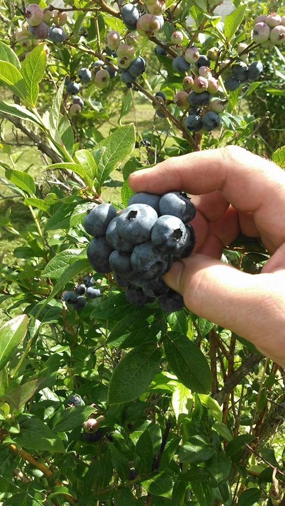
Q1. Can you tell if the green leaf @ [115, 151] is closer to the camera than the ripe blue blueberry @ [136, 223]?
A1. nope

Q2. Now find how far the green leaf @ [115, 151] is from point [240, 234].
A2. about 8.2 centimeters

Q3. What is the depth value of the oval leaf @ [134, 373]?
A3. about 33.0 centimeters

Q4. Depth of point [240, 234] minus depth of the blueberry cluster @ [142, 244]?
A4. about 8.2 centimeters

Q5. At what distance from the camera does point [191, 359] appear?
A5. about 33.4 centimeters

Q6. Depth of point [238, 293] from the viewer?
A6. about 29.3 centimeters

Q7. Kindly provide the distance between the blueberry cluster @ [142, 244] and the ripe blue blueberry @ [136, 223].
A7. about 1.0 centimeters

